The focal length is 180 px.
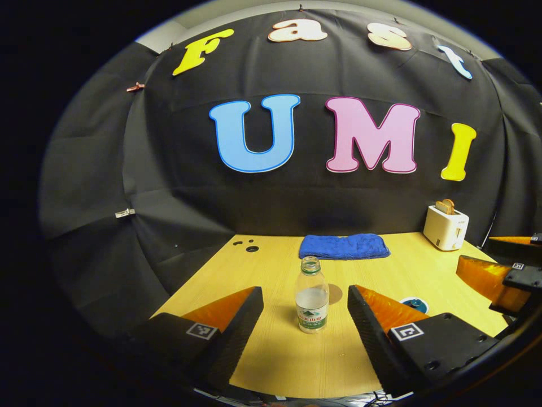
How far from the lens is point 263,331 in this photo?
32.6 cm

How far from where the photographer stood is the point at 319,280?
10.27 inches

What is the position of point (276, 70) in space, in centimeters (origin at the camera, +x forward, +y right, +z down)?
(48.8, -1.9, -53.8)

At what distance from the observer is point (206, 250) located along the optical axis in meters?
0.82

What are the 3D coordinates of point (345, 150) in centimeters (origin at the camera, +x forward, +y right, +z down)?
(55.9, 24.5, -20.9)

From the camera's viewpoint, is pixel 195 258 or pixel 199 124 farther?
pixel 195 258

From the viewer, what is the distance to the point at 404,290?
14.19 inches

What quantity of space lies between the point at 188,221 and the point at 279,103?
26.10 inches

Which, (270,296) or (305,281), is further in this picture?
(270,296)

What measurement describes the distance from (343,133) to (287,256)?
21.11 inches

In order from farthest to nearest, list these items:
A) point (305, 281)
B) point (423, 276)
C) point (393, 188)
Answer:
point (393, 188) > point (423, 276) > point (305, 281)

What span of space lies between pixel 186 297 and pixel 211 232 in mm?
406

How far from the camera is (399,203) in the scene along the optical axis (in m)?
0.62

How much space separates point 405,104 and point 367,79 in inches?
6.85

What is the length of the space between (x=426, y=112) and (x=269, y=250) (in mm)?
894

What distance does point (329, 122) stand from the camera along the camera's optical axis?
535 millimetres

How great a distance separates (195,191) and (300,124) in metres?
0.51

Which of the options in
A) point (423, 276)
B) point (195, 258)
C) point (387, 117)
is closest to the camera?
point (423, 276)

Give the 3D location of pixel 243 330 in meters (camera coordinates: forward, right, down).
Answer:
(0.094, -0.025, 0.095)

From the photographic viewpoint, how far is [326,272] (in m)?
0.53

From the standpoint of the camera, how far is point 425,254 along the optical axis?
19.31 inches

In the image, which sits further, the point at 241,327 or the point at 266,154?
the point at 266,154

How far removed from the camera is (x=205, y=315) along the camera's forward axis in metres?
0.10
